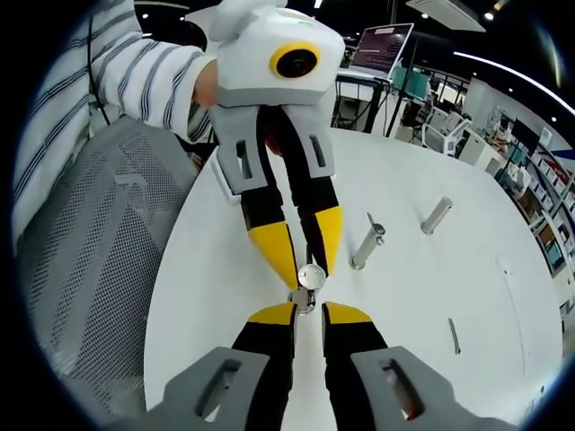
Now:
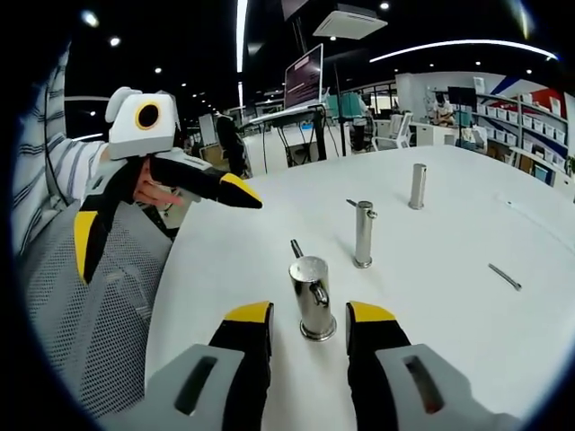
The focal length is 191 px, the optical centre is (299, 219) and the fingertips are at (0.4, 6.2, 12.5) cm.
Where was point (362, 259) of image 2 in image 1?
[357, 262]
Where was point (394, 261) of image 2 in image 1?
[381, 276]
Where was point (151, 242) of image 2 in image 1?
[175, 167]
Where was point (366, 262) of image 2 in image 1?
[359, 265]
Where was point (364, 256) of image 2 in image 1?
[360, 260]
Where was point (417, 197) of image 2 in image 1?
[432, 223]
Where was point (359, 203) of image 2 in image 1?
[375, 225]
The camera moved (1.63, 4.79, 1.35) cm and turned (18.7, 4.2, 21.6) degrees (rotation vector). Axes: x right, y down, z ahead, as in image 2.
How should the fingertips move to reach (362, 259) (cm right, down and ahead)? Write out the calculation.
Match in image 1: (357, 262)
Lens distortion: small
With the camera's turn undone = (357, 262) rotated by (-18.7, -4.2, -21.6) degrees = (373, 306)
Shift in y = 306 - 259 = 47 px
Pixels from centre = 306 - 219 = 87 px
Depth = (focal length * move down - pixels from centre * move ahead) / shift = (191 * 4.79 - 87 * 1.35) / 47 = (914.89 - 117.45) / 47 = 797.44 / 47 = 17.0 cm
Right of the camera ≈ 5.9 cm
Down from the camera ≈ 3.8 cm
From the fingertips = (right, down, depth) - fingertips = (5.9, 3.8, 17.0) - (0.4, 6.2, 12.5) = (5.5, -2.4, 4.5) cm
Between the fingers? no
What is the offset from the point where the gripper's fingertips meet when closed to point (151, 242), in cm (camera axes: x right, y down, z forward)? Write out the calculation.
Match in image 1: (175, 167)
Lens distortion: too large to triangulate
Depth ≈ 22.9 cm
Right of the camera ≈ -23.1 cm
Down from the camera ≈ 3.6 cm
From the fingertips = (right, down, depth) - fingertips = (-23.1, 3.6, 22.9) - (0.4, 6.2, 12.5) = (-23.5, -2.6, 10.4) cm
Between the fingers? no
